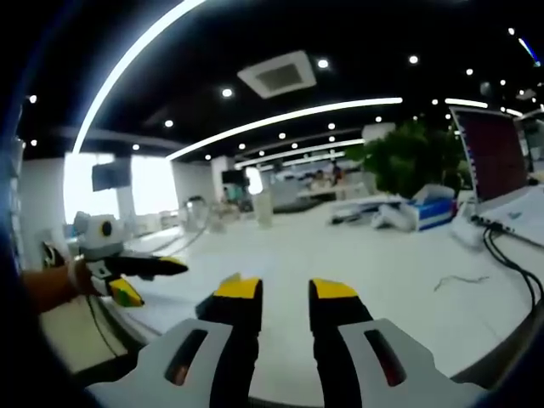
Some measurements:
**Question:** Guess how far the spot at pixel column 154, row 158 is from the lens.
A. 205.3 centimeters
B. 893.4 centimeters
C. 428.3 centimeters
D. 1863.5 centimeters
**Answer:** C.

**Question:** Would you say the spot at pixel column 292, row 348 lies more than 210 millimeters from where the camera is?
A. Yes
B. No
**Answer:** B.

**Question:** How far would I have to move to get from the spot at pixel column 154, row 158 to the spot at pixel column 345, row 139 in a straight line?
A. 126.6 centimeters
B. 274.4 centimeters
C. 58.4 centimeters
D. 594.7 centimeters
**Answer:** D.

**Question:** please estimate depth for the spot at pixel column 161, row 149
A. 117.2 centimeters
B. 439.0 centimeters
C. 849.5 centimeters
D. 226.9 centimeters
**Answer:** B.

